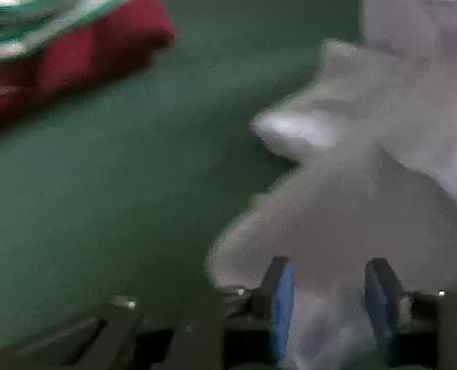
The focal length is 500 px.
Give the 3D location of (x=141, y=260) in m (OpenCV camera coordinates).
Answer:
(-0.046, 0.040, 0.259)

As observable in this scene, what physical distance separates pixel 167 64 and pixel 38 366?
35.4 cm

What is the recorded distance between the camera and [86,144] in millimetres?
352

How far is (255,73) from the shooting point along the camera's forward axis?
361 mm

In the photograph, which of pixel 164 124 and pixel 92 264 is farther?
pixel 164 124

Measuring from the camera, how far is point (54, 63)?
36.9 centimetres

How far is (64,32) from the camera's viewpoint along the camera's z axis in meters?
0.379

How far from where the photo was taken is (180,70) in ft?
1.286

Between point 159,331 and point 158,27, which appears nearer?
point 159,331

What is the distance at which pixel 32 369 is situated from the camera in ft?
0.244

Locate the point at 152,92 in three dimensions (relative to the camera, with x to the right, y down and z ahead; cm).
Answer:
(-5.9, -6.9, 37.7)

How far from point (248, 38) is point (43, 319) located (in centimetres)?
27.3

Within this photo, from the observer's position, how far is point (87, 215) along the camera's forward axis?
0.296m

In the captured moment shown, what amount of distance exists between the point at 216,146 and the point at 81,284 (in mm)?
118

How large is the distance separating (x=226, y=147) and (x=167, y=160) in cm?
3.9

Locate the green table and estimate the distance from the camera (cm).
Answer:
(59, 212), 30.5 cm

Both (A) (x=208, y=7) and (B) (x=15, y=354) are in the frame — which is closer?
(B) (x=15, y=354)

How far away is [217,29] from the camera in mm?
430
